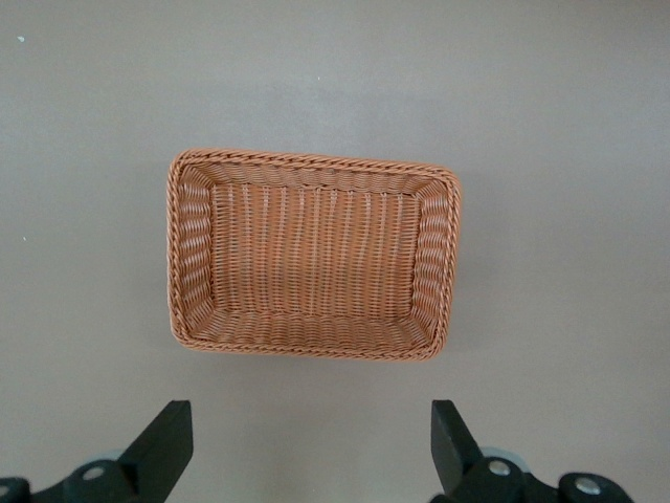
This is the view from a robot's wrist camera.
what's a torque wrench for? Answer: It tightens a bolt or nut to a set torque so it isn't over- or under-tightened.
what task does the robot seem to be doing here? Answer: Looks like the open gripper is over an empty basket, maybe to pick it up or put something in it, but the photo doesn't show which.
Determine the distance from the point at column 486, row 157 to the point at column 226, row 399. In inches, please. Round it. Format: JSON Answer: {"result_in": 19}
What depth does the camera see the basket located at column 315, row 253 at (inches)? Round it. Format: JSON Answer: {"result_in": 21}
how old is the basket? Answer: Can't tell its age from a photo.
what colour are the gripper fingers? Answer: They're black.
Determine whether the point at column 314, row 223 is positioned at a distance of less than 10 inches from the camera. Format: JSON Answer: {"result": false}
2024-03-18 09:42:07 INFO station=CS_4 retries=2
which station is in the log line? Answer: The station is CS_4.
Estimate depth: the point at column 183, row 385. In inches, please. Round it. Format: JSON Answer: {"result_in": 22}
